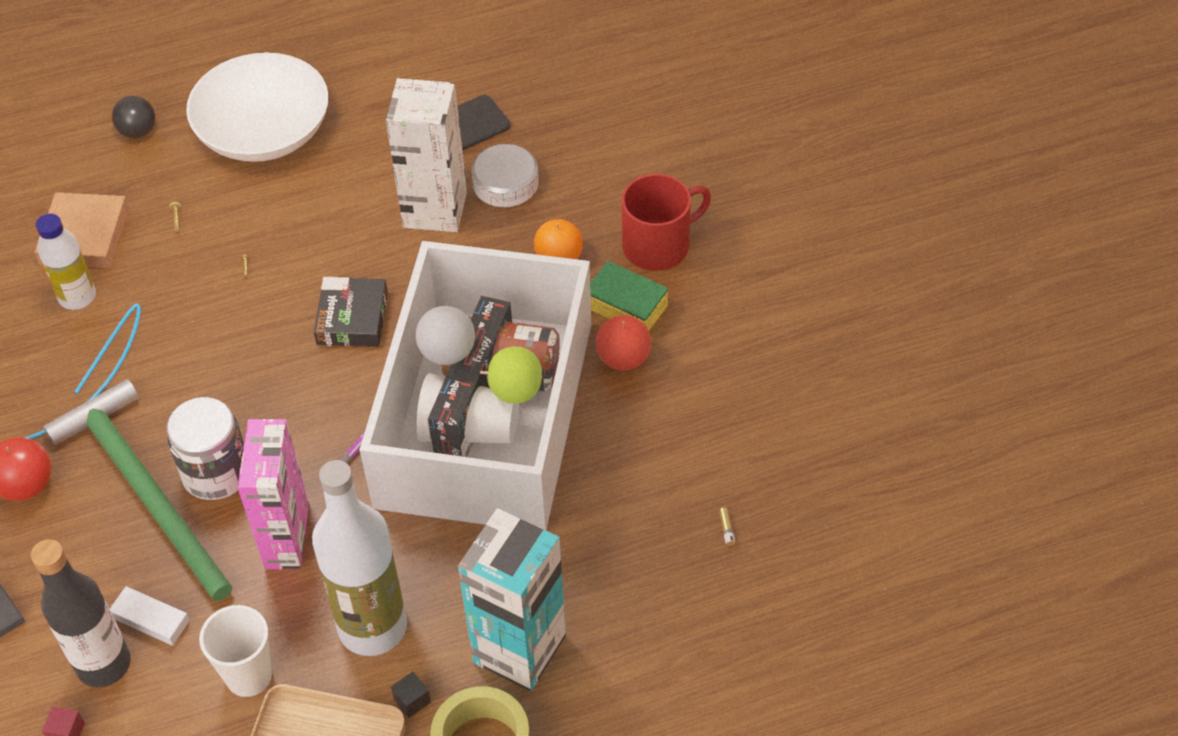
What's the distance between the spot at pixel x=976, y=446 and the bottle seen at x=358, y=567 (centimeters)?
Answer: about 75 centimetres
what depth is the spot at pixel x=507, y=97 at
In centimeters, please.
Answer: about 244 centimetres
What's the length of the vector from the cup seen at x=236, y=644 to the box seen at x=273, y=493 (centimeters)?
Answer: about 17 centimetres
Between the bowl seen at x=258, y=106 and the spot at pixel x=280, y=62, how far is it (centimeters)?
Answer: about 7 centimetres
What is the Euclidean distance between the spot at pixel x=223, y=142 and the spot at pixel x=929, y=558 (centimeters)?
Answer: about 107 centimetres
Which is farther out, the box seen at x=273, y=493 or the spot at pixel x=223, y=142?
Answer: the spot at pixel x=223, y=142
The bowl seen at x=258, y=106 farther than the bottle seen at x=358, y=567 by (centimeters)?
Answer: about 64 centimetres
